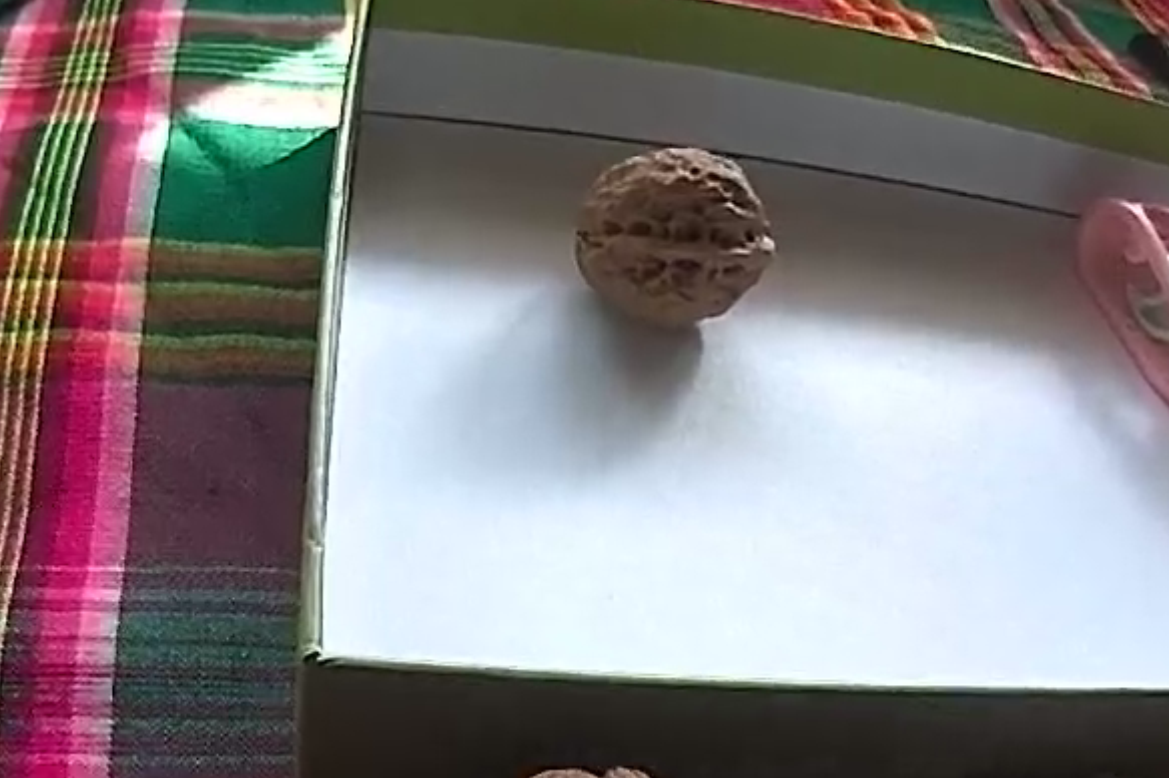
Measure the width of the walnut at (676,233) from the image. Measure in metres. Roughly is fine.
0.03 m.

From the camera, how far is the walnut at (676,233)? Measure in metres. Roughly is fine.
0.19 m.

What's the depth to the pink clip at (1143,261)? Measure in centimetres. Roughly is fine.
23 cm.

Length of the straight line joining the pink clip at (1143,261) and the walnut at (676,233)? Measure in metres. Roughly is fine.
0.11 m.

